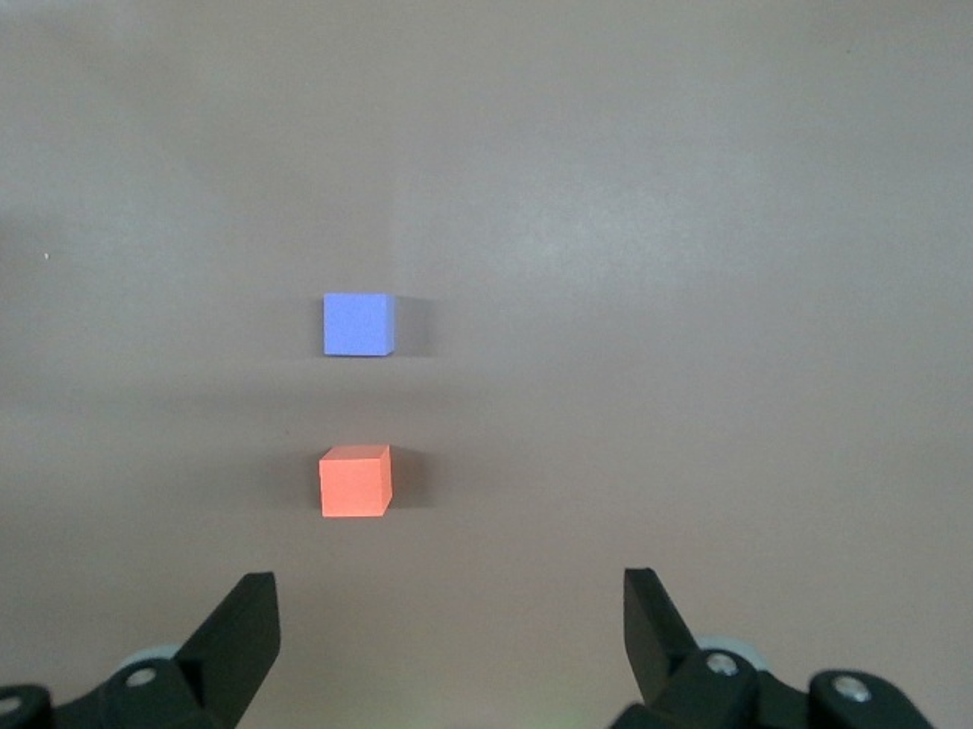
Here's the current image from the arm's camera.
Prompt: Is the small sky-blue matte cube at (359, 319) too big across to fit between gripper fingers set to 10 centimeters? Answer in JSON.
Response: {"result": false}

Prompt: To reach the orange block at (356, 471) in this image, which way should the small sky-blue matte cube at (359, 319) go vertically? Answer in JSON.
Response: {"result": "down"}

